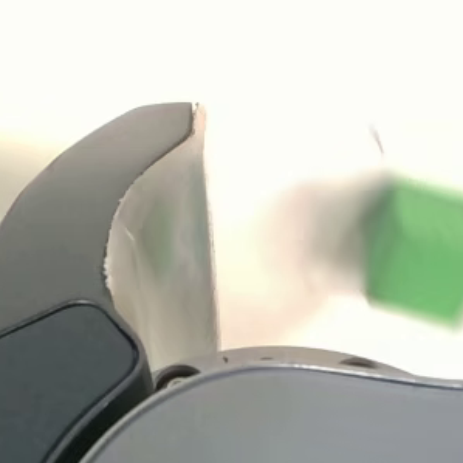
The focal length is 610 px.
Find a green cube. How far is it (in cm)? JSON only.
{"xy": [425, 250], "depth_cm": 23.0}
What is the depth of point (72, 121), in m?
0.283
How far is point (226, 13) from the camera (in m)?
0.241
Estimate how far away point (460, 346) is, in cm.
30.0
